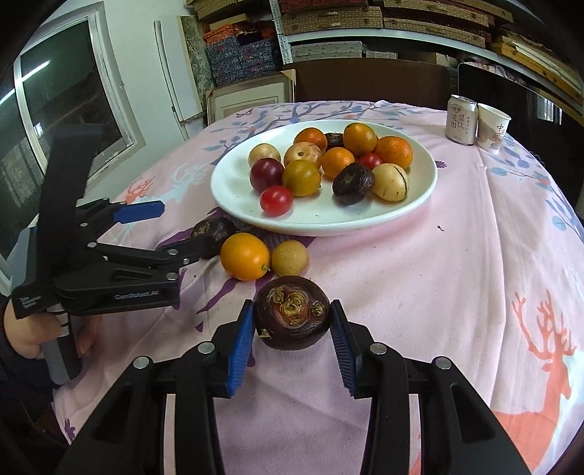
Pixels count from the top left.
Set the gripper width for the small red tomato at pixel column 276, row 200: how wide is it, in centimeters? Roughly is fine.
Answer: roughly 3 centimeters
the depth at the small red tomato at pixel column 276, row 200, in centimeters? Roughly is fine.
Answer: The depth is 19 centimeters.
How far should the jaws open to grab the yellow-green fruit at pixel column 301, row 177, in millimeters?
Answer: My estimate is 37 millimeters.
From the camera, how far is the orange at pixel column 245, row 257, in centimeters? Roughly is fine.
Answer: It's about 16 centimeters away.
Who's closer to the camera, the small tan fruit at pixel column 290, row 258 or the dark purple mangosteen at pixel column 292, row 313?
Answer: The dark purple mangosteen is nearer.
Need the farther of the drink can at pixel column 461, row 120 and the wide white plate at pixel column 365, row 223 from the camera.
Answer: The drink can sits farther back.
